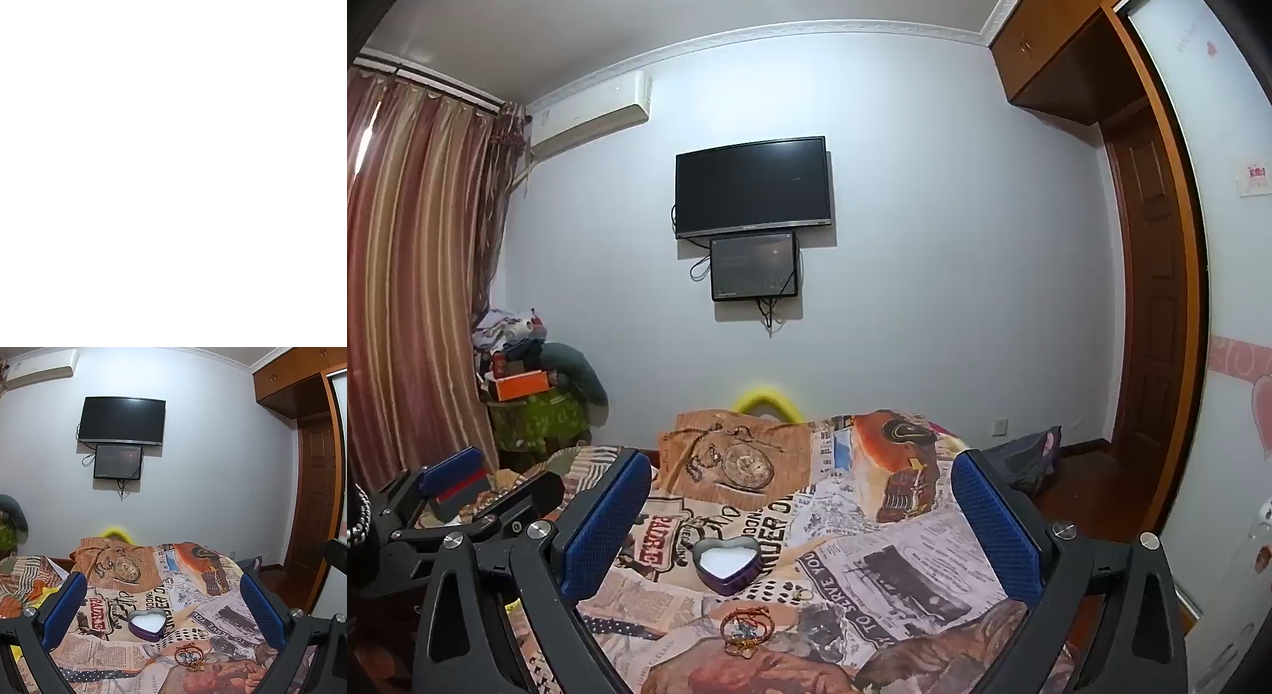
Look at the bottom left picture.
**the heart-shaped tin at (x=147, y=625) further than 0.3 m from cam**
Yes

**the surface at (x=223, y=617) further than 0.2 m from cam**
Yes

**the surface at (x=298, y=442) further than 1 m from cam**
Yes

